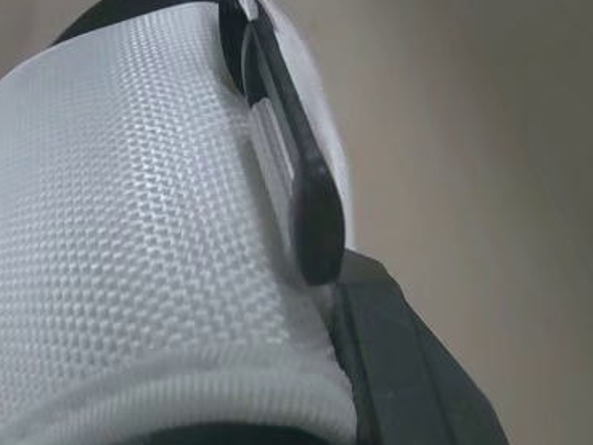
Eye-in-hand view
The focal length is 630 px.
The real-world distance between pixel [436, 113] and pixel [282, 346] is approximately 108 millimetres.
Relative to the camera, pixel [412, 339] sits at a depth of 66 millimetres.
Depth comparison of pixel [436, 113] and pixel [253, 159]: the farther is pixel [436, 113].
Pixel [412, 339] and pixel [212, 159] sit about 31 millimetres from each other.
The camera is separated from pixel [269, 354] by 61 millimetres.
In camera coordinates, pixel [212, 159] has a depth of 76 millimetres.
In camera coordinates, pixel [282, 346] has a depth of 61 millimetres.
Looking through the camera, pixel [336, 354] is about 65 millimetres away.
